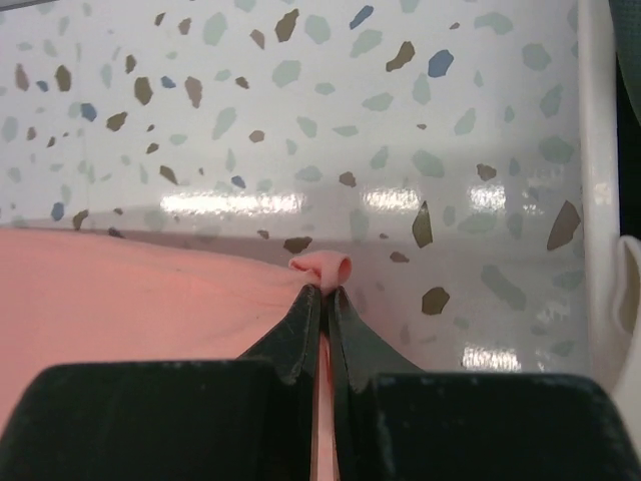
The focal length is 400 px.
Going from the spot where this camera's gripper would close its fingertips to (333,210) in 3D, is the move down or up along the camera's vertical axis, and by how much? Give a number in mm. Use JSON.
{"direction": "up", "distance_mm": 40}

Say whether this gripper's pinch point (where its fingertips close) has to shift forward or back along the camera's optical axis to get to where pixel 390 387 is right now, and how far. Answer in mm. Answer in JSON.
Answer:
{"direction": "back", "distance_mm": 117}

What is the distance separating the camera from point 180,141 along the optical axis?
0.876 feet

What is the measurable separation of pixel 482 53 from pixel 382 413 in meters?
0.230

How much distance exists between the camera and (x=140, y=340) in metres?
0.275

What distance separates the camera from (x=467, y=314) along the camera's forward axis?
0.755 ft

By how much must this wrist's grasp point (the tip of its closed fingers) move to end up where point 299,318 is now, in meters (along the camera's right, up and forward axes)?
(-0.006, -0.001, -0.042)

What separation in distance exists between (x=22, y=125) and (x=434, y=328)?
0.339 m

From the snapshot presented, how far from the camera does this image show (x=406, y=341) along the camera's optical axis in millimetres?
242

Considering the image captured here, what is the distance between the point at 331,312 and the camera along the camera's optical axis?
11.7cm

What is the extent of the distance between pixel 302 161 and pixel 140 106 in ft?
0.414

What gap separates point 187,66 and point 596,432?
11.38 inches

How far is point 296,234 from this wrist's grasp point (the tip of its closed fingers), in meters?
0.108

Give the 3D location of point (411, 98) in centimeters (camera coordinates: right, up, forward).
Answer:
(4.7, 8.5, 22.5)

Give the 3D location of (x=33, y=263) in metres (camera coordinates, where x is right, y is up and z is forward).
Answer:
(-0.223, -0.012, 0.295)

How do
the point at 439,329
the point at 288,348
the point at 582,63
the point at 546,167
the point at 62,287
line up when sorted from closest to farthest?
the point at 288,348
the point at 582,63
the point at 546,167
the point at 439,329
the point at 62,287

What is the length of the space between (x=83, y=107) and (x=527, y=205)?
307 mm

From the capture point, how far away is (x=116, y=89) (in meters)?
0.276

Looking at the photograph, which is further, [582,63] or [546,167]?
[546,167]

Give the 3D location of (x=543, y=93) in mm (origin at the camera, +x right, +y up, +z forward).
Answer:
(114, 81, 207)

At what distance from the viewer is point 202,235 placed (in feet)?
0.888

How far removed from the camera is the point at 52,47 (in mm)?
286

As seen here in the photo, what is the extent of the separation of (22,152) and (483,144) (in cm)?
33.8

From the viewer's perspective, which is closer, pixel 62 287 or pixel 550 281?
pixel 550 281

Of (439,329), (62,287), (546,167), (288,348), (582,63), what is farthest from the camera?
(62,287)

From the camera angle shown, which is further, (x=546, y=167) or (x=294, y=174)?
(x=294, y=174)

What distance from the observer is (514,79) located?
0.688ft
